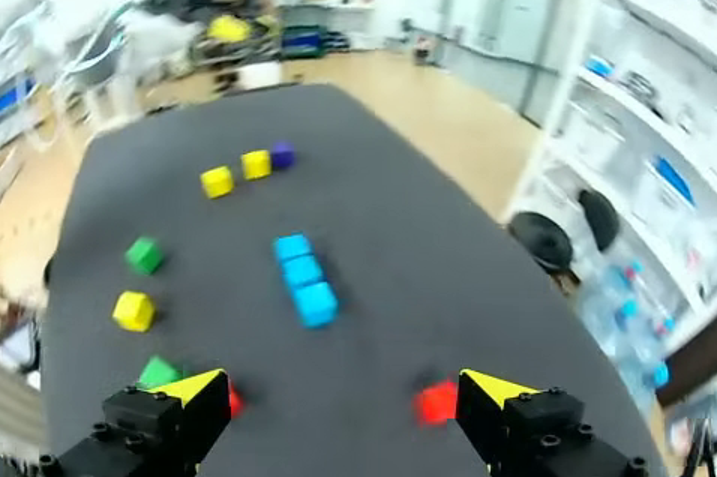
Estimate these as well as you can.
Q1. If the green cube at (x=143, y=255) stays put, which way does the blue cube at (x=317, y=303) go to reach it, right or left?
A1. left

Q2. To bring the blue cube at (x=317, y=303) to the yellow cube at (x=132, y=312), should the robot move it toward the left or the right side of the image?
A2. left

Q3. Is the blue cube at (x=317, y=303) too wide for fingers limited to a 3 inches opening? True or false?
A3. false

